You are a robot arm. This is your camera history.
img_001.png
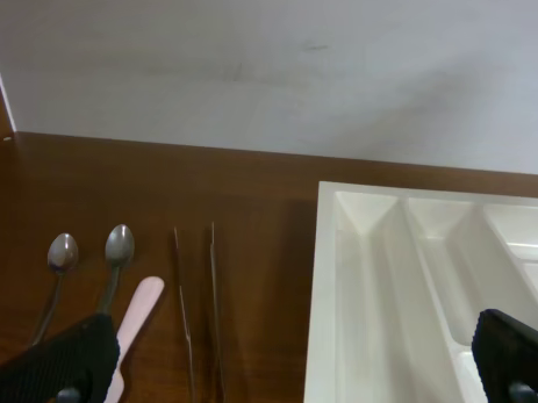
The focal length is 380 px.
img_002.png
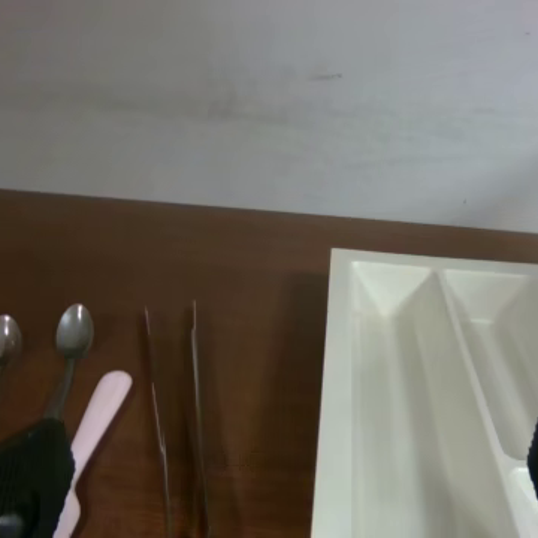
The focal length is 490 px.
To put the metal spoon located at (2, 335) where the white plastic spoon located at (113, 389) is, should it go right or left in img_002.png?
right
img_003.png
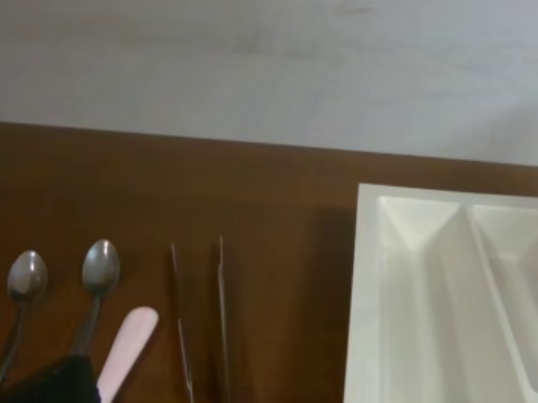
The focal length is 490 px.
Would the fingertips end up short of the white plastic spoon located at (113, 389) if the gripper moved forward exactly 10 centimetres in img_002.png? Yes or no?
Yes.
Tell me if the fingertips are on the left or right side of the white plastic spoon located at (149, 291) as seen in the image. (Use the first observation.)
right
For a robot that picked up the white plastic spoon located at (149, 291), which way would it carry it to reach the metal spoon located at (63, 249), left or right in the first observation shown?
left
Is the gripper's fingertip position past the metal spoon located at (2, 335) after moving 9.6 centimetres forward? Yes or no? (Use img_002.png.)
No.
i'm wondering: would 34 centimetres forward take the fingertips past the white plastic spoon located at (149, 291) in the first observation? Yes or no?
Yes.
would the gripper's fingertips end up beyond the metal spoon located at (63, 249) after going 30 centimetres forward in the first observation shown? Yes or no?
Yes.
